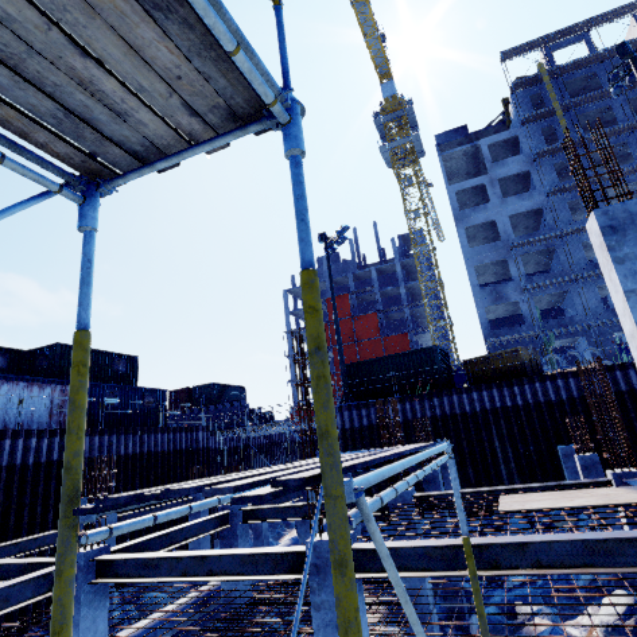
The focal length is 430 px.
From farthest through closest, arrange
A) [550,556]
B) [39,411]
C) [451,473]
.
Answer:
[39,411], [550,556], [451,473]

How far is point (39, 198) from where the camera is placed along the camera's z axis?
2552 millimetres

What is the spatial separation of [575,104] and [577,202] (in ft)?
29.2

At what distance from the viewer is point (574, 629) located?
1100cm

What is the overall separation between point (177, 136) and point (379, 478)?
2279 mm

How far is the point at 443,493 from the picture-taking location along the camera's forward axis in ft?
35.4

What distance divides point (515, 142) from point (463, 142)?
22.1 feet

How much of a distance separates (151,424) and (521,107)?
42.8 m

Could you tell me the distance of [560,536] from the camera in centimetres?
572

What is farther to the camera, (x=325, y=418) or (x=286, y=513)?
(x=286, y=513)

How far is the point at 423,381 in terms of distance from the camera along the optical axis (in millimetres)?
24663

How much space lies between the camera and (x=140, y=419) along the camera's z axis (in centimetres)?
2609

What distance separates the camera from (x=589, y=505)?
7.12 m

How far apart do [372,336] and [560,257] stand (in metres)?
31.8

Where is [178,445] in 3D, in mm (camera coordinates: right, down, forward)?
(-7871, 7028, 24985)

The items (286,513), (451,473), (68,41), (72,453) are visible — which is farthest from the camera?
(286,513)

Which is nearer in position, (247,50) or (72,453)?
(247,50)

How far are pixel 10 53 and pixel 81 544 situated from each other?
244cm

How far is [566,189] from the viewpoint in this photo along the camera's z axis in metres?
36.7

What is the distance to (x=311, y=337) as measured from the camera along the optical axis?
6.54 ft

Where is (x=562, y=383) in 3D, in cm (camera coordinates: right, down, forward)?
(1182, 306, 2104)

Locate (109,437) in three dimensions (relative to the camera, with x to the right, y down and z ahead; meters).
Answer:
(-9.84, 5.51, 20.96)

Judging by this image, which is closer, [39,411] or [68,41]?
[68,41]
